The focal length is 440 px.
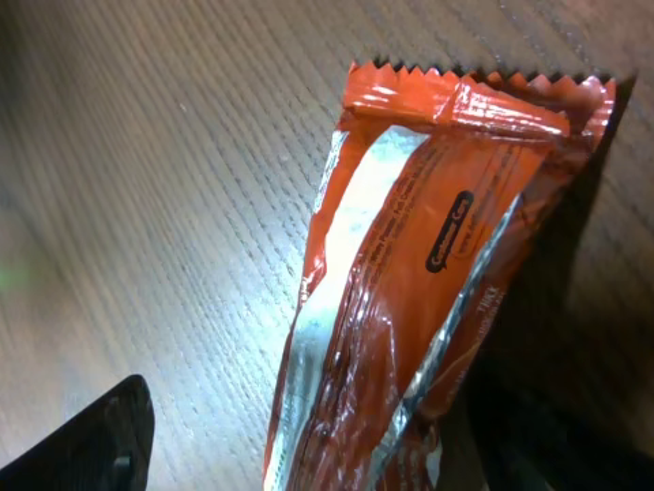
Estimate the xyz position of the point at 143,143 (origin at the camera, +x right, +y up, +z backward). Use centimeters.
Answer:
(-6.1, 3.4, -14.4)

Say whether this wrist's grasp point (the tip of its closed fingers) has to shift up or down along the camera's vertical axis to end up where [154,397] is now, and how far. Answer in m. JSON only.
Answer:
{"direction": "down", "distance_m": 0.022}

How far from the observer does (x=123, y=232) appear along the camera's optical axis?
0.156m

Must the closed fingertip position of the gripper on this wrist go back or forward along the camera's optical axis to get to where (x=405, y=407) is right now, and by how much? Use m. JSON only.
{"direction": "back", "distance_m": 0.019}

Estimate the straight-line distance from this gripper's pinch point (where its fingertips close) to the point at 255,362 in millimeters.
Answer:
41

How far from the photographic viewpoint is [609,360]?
8.7 centimetres

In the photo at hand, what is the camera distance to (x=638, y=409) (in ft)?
0.281

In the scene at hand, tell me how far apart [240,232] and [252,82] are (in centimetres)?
4.2

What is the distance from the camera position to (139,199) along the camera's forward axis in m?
0.149

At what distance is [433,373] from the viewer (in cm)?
7.5

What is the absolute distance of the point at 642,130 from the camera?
7.9 centimetres

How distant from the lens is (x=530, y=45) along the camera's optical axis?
0.280 feet

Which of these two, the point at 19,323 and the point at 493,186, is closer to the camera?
the point at 493,186

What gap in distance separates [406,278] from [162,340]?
108 mm

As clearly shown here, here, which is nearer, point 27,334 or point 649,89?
point 649,89

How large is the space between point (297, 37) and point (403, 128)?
0.138 ft

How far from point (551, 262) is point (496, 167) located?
0.086 feet

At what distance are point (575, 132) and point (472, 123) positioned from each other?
0.018m

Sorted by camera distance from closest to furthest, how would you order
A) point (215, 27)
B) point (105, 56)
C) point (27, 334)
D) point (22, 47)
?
point (215, 27) < point (105, 56) < point (22, 47) < point (27, 334)

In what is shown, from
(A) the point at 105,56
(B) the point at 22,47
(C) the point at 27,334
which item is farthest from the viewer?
(C) the point at 27,334

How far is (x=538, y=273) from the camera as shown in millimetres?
91

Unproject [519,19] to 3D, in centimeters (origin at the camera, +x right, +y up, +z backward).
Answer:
(3.7, 4.3, -8.6)

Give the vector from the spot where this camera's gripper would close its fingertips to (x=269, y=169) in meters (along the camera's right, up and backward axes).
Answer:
(-0.010, 0.055, -0.025)

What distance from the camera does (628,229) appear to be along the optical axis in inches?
3.24

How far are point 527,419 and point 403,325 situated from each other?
1.04 inches

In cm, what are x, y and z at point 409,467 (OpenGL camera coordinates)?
(1.4, -3.9, -7.8)

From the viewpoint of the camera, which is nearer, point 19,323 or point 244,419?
point 244,419
